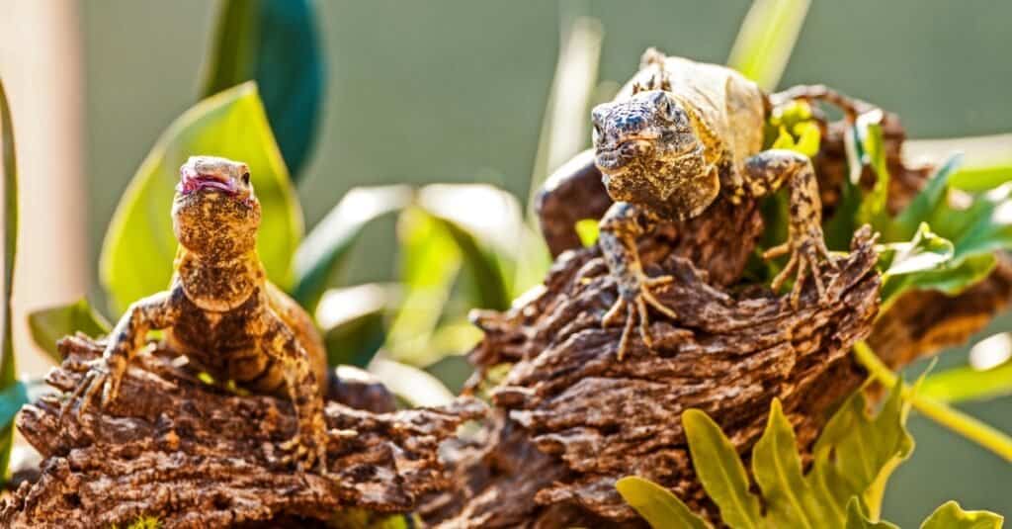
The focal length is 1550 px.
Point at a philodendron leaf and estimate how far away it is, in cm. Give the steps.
Pixel: (781, 467)
Endpoints: (638, 499), (912, 447)
Apparent span = √((912 - 638)² + (499 - 447)²) = 279 px
Actual span ≈ 7.0 cm
Distance from the camera = focal length · actual span / apparent span = 1550 · 7.0 / 279 = 38.9 cm
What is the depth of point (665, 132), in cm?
36.6
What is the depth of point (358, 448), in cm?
39.8
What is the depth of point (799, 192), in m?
0.40
